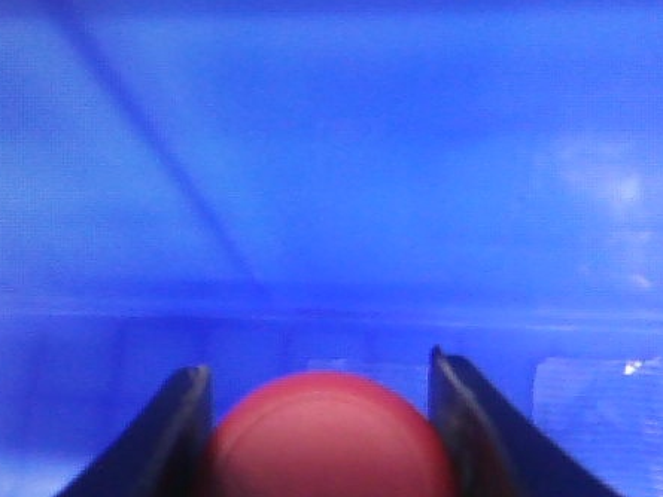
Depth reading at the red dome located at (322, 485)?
Looks like 9.5 centimeters.
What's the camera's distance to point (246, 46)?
The camera is 8.9 centimeters from point (246, 46).
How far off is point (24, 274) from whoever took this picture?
Close to 18.2 centimeters.
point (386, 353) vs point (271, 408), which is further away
Point (386, 353) is farther.
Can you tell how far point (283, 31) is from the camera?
Roughly 8.6 centimeters.
